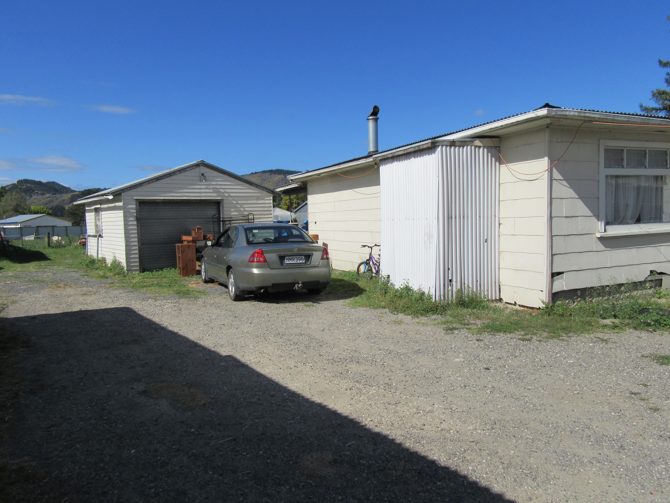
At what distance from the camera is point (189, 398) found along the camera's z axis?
4.23m

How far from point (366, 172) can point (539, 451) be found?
923 centimetres

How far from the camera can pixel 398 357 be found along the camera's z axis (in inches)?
212

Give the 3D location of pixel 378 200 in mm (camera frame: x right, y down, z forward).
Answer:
(1078, -1251, 11407)

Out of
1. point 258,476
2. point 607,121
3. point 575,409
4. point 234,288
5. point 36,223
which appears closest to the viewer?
point 258,476

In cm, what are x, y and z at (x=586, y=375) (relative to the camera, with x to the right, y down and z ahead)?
(255, 126, 470)

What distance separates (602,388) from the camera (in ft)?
14.3

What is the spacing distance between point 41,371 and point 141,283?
23.7 ft

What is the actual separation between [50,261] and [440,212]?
18.5 m

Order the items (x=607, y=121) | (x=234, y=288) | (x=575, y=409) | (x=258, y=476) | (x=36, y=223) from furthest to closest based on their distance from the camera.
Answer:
(x=36, y=223)
(x=234, y=288)
(x=607, y=121)
(x=575, y=409)
(x=258, y=476)

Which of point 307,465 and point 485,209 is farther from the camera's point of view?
point 485,209

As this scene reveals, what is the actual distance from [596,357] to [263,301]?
19.1ft

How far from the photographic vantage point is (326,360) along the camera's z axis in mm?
5337

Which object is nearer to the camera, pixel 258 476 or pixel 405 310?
pixel 258 476

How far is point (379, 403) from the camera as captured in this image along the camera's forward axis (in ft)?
13.5

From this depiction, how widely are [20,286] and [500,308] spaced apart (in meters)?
11.6

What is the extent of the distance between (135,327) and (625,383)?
6395mm

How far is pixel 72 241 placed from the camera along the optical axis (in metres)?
35.5

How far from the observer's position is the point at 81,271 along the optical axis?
51.7ft

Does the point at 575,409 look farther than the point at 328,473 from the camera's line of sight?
Yes

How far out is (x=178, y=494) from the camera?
109 inches

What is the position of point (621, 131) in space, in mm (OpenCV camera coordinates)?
(4928, -2056, 7980)

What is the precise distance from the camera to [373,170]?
1149cm
